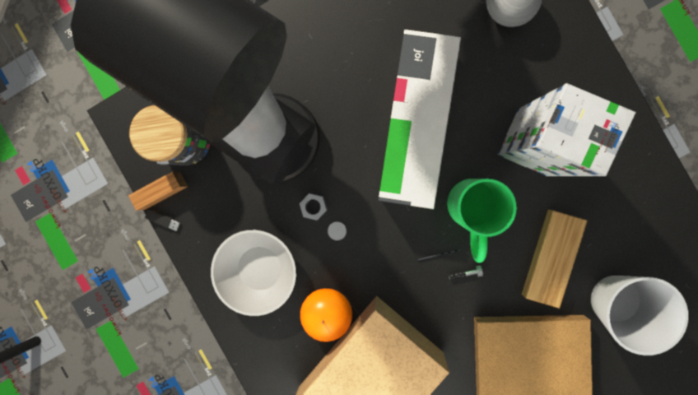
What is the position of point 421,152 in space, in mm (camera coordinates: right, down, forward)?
(87, -54, 660)

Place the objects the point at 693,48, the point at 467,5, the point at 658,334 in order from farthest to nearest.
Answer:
1. the point at 693,48
2. the point at 467,5
3. the point at 658,334

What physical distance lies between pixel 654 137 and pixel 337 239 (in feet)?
1.423

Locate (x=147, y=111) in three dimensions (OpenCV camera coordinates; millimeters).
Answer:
(-241, -103, 657)

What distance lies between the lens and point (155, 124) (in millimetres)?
657

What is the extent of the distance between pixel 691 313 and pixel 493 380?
0.898 feet

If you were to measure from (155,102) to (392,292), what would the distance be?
0.485m

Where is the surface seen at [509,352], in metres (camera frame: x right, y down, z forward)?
(0.207, 0.200, 0.707)

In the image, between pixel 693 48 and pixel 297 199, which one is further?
pixel 693 48

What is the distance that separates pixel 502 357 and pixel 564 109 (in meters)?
0.343

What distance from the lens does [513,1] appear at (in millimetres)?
656

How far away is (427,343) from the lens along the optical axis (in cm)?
71.6

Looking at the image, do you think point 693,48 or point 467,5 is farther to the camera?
point 693,48

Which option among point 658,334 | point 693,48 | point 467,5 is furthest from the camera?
point 693,48

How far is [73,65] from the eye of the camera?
4.912 feet

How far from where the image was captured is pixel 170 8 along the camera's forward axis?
0.997ft

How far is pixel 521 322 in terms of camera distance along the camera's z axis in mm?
705

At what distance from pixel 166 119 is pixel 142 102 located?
0.423ft

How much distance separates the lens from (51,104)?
1.506 meters

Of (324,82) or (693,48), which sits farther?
(693,48)

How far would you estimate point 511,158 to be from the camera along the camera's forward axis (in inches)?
27.54

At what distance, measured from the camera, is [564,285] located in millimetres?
702

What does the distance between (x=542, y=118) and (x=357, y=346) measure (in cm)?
34.0
